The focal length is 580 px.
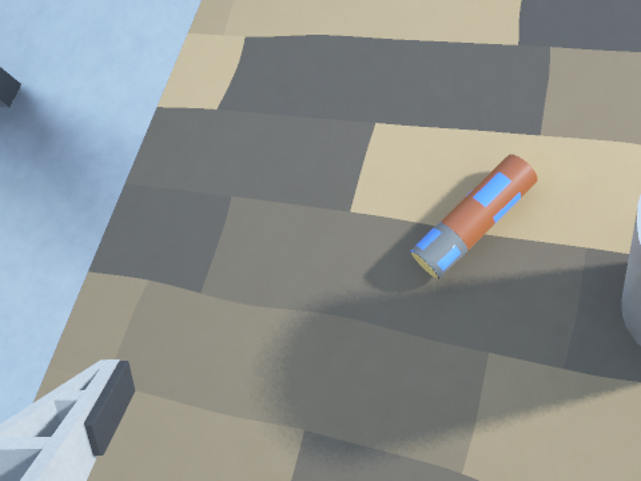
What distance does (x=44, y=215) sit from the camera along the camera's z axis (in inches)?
55.93

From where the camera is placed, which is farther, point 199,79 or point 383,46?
point 199,79

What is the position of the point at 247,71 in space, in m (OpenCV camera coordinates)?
(-0.043, -0.101, 0.351)

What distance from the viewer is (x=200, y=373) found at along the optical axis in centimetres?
28.6

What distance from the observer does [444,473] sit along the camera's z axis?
23.7 cm

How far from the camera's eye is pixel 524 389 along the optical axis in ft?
0.79

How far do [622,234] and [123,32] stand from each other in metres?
1.59

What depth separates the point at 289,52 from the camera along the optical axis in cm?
34.7

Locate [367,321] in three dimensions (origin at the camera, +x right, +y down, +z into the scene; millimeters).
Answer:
(22, 38, 271)

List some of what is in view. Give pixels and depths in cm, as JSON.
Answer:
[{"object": "battery", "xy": [474, 215], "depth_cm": 25.6}]

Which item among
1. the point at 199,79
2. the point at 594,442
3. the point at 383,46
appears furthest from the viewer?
the point at 199,79

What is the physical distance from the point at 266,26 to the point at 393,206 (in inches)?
5.98

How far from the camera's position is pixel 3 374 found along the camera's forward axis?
50.50 inches

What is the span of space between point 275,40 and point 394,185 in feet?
0.42

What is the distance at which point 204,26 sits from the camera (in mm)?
375

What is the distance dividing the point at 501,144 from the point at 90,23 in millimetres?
1634

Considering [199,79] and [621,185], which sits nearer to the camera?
[621,185]

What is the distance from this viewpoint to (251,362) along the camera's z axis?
0.920ft
